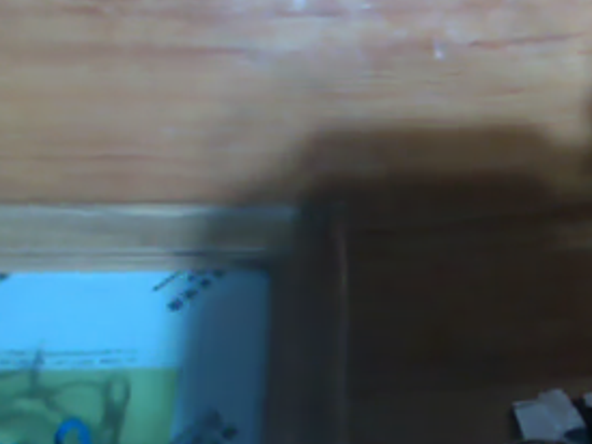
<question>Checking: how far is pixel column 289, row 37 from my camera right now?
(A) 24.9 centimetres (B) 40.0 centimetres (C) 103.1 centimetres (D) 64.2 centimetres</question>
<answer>B</answer>
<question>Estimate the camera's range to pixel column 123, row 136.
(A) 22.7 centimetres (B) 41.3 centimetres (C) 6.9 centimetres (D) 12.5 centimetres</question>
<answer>B</answer>
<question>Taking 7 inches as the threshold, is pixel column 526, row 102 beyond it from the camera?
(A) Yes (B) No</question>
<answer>A</answer>
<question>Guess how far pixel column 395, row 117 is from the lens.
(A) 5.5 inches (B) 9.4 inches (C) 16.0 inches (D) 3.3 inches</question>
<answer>C</answer>
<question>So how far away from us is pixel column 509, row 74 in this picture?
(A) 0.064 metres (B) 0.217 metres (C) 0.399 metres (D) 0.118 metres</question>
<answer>C</answer>
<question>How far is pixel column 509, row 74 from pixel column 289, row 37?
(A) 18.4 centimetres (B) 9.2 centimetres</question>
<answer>B</answer>
